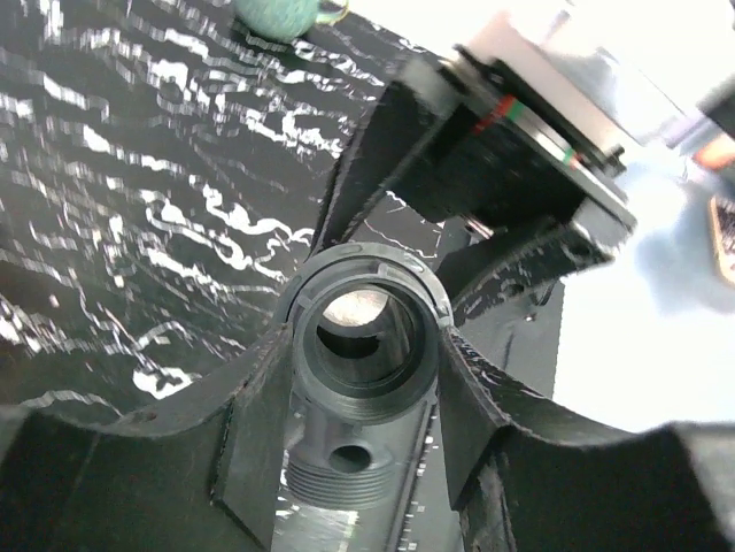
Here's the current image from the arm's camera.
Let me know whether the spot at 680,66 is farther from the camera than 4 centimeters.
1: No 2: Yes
2
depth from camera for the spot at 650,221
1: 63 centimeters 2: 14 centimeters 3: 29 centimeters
1
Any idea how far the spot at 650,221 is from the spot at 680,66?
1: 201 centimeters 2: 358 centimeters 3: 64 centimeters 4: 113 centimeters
3
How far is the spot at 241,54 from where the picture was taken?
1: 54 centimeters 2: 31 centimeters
1
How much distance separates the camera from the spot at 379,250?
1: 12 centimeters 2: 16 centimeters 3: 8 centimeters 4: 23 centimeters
2
